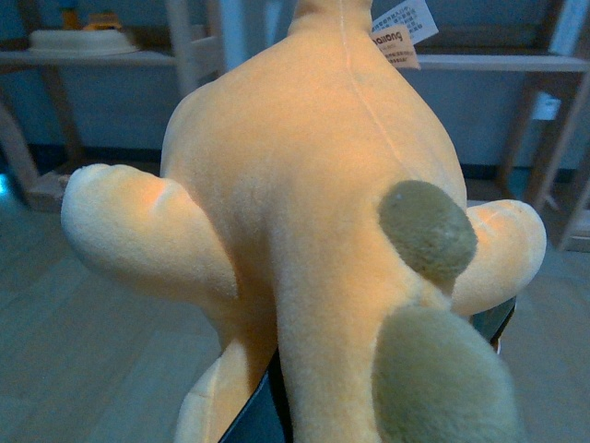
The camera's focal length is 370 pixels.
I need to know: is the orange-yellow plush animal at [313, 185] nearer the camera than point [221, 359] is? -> yes
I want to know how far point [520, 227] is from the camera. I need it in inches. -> 5.5
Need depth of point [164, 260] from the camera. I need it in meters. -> 0.103
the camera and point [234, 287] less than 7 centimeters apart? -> no
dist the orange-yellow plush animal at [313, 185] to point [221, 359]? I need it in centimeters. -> 6.6
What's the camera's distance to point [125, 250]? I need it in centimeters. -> 10.3
